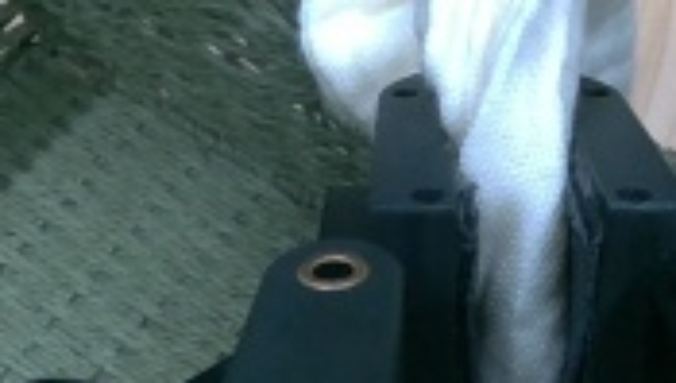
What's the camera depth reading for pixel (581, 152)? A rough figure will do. 92 millimeters.
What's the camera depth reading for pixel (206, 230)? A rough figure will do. 281 millimeters.
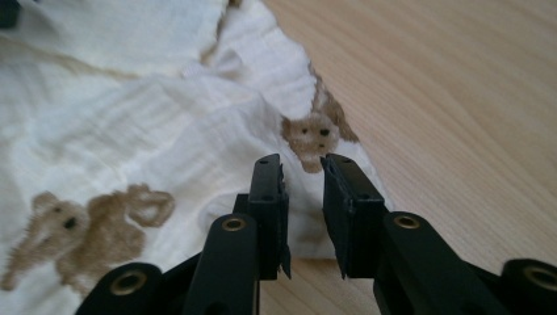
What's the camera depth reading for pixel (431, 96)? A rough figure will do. 166 millimeters.
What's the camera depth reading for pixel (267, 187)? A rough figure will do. 79 millimeters.
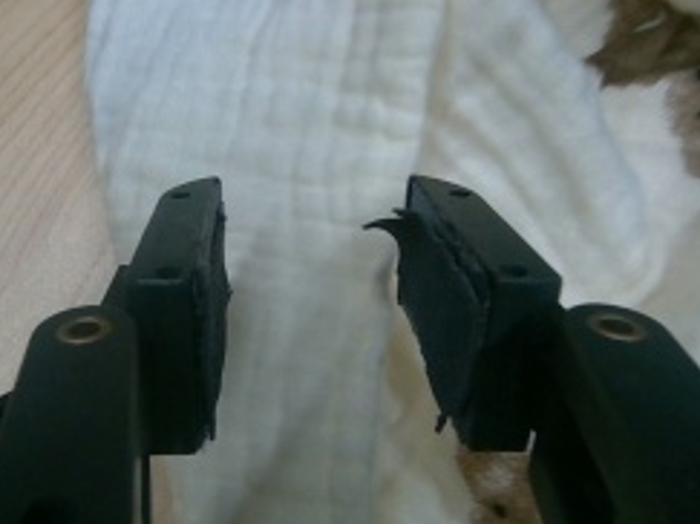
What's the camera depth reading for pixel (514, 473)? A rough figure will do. 110 millimeters.
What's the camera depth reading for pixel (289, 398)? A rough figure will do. 111 millimeters.
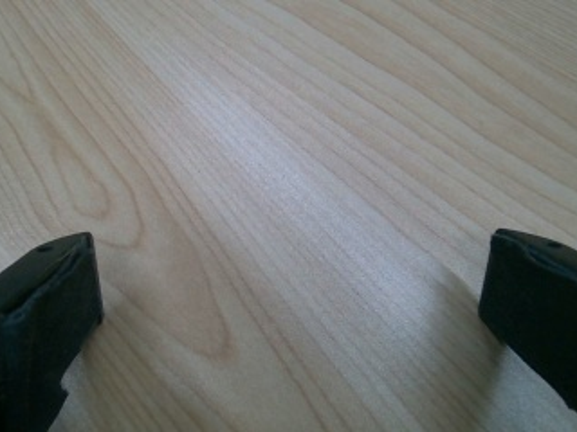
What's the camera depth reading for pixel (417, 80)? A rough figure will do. 135 millimeters.
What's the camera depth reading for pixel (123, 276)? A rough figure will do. 96 millimeters.
